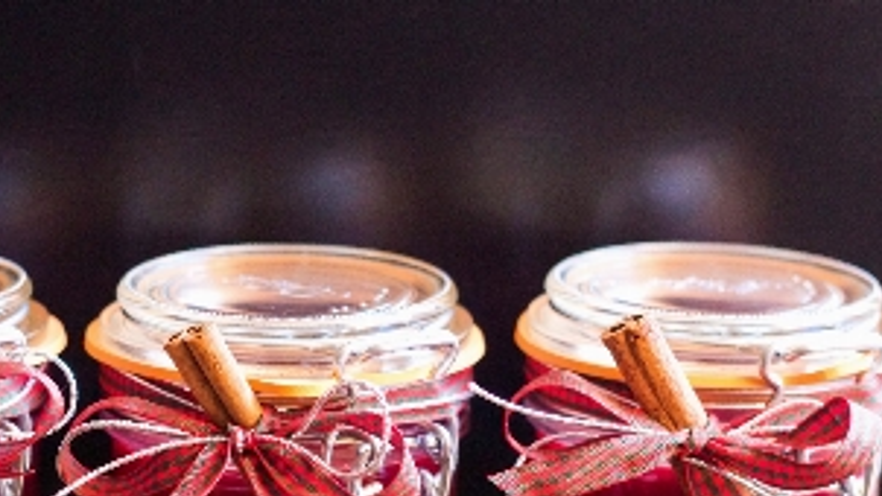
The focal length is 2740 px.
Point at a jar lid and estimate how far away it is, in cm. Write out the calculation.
Position in the image: (293, 316)
Endpoints: (106, 310), (480, 331)
Size in the image = √((480 - 106)² + (331 - 310)²) = 375 px
True size ≈ 9.8 cm
Depth = focal length × true size / size in the image = 2740 × 9.8 / 375 = 71.6 cm
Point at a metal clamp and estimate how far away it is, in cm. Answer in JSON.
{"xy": [1, 485], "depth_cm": 71.0}
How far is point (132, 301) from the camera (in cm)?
71.2
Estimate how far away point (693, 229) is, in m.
0.791
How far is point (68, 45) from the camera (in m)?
0.767
